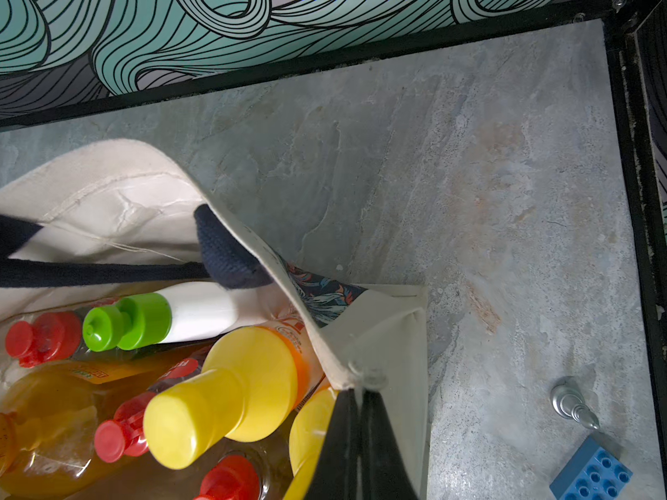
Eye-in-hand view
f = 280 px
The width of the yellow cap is 3.0 cm.
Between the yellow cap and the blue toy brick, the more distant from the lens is the blue toy brick.
